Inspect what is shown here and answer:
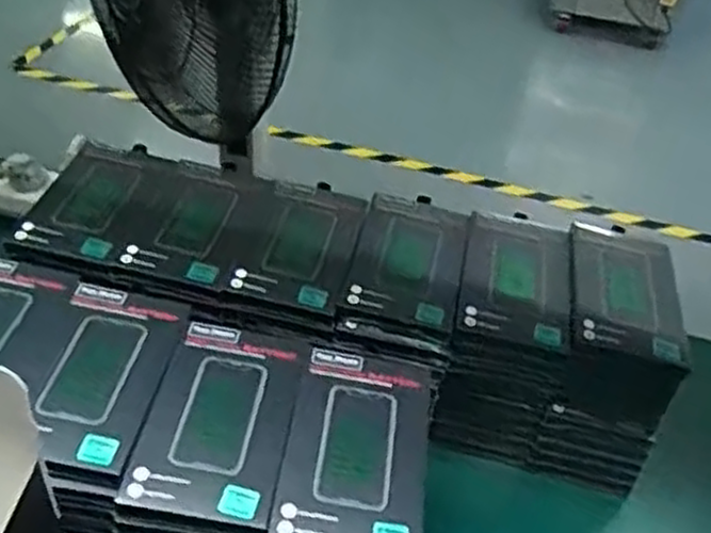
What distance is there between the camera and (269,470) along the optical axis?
43.6cm

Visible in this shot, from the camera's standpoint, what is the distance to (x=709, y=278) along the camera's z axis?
2.157 metres

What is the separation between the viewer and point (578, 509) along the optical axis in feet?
2.171

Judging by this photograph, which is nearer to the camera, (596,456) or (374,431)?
(374,431)

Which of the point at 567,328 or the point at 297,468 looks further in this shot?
the point at 567,328

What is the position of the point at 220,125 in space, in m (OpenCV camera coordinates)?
(-0.189, -0.197, 1.137)

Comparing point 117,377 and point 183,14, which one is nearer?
point 117,377

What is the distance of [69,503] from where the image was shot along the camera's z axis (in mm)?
413

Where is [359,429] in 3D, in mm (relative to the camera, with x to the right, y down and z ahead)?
(2, 92, 458)

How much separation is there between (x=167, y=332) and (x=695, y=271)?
1.923 m

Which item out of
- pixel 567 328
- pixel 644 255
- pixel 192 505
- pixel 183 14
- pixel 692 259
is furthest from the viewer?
pixel 692 259

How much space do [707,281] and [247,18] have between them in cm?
158.4

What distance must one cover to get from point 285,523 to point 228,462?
0.050 meters

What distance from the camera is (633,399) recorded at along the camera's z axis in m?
0.554

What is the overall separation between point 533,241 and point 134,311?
29.2 cm

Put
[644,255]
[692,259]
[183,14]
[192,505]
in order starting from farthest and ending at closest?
1. [692,259]
2. [183,14]
3. [644,255]
4. [192,505]

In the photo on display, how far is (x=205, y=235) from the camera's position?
58.4 cm

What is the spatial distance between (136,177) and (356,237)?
18.4 cm

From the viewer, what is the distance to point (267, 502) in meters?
0.421

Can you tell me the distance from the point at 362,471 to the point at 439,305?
0.146 metres

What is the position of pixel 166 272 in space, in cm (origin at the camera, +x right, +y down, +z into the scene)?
(-12.9, 0.4, 55.9)

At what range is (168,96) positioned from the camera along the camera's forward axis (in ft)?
3.510

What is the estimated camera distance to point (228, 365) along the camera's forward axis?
19.27 inches
